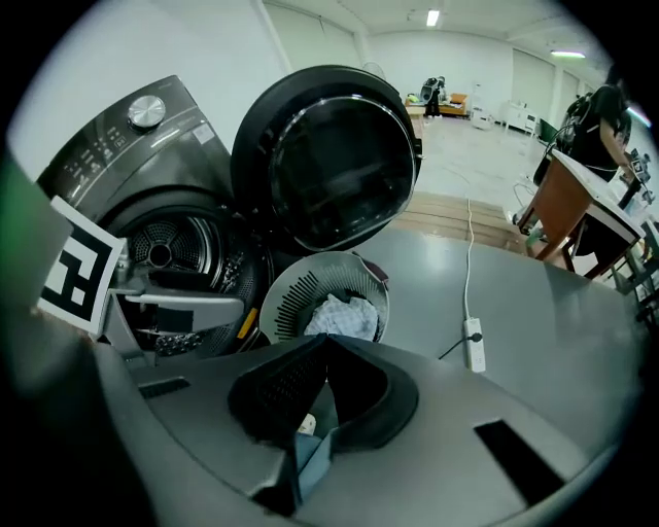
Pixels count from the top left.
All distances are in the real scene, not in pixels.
Q: Measure the spot at pixel [323, 152] to the spot at pixel [445, 196], straight line.
A: Approximately 136.5cm.
Q: Next, the distance between the spot at pixel [440, 180] and the spot at pixel [425, 143].
A: Approximately 131.5cm.
Q: what is distance of the spot at pixel [445, 196] to the camera
A: Approximately 109.6cm.
